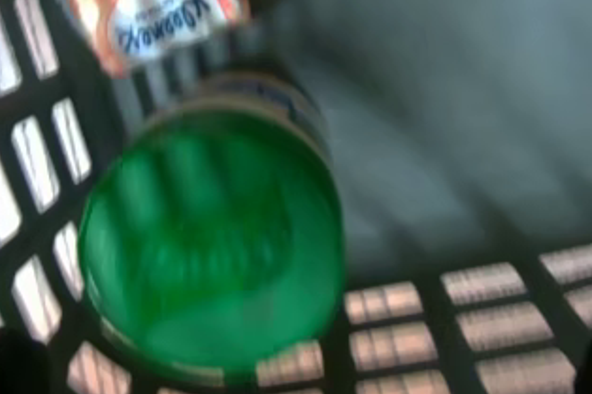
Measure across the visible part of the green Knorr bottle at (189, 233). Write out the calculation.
Physical span ≈ 6.3 cm
Edge pixels: (79, 258), (339, 201)
Span in the image = √((339 - 79)² + (258 - 201)²) = 266 px
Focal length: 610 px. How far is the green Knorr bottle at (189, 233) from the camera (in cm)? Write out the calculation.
Distance = focal length · physical span / span in the image = 610 · 6.3 / 266 = 14.4 cm
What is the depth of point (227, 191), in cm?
14.3
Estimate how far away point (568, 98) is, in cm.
22.0
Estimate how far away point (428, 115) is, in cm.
22.2
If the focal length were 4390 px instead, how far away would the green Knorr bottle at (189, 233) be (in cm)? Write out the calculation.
Distance = focal length · physical span / span in the image = 4390 · 6.3 / 266 = 104.0 cm
